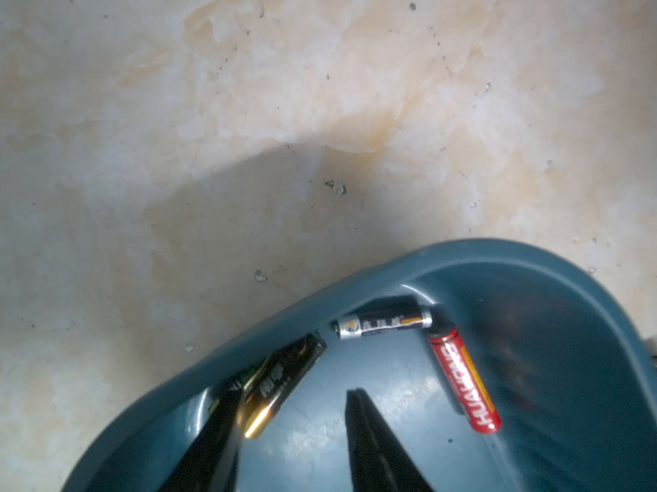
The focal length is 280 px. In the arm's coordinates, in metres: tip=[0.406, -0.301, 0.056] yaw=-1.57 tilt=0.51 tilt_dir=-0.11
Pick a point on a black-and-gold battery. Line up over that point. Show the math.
Black-and-gold battery: at (280, 383)
Where the gripper would land: (301, 374)
Gap right in the picture ≈ -0.009 m
Gap up in the picture ≈ -0.004 m
Picture right, in the arm's axes = (cos(yaw), sin(yaw)) = (cos(-1.57), sin(-1.57)) = (0.001, -1.000)
Picture up, in the arm's axes = (-sin(yaw), cos(yaw)) = (1.000, 0.001)
Move = gap right × picture right + gap up × picture up = -0.009 × (0.001, -1.000) + (-0.004) × (1.000, 0.001) = (-0.004, 0.009) m
New position = tip + move = (0.406, -0.301) + (-0.004, 0.009) = (0.402, -0.292) m
Distance to move = √((-0.004)² + 0.009²) = 0.010 m
Lined up before the move (within 0.02 m)? 0.010 < 0.02, so yes
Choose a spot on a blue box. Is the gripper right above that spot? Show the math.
Blue box: at (536, 272)
Where the gripper would land: (301, 374)
Gap right in the picture ≈ 0.058 m
Gap up in the picture ≈ 0.043 m
Picture right, in the arm's axes = (cos(yaw), sin(yaw)) = (cos(-1.57), sin(-1.57)) = (0.001, -1.000)
Picture up, in the arm's axes = (-sin(yaw), cos(yaw)) = (1.000, 0.001)
Move = gap right × picture right + gap up × picture up = 0.058 × (0.001, -1.000) + 0.043 × (1.000, 0.001) = (0.043, -0.058) m
New position = tip + move = (0.406, -0.301) + (0.043, -0.058) = (0.449, -0.359) m
Distance to move = √(0.043² + (-0.058)²) = 0.072 m
Lined up (within 0.02 m)? 0.072 ≥ 0.02, so no
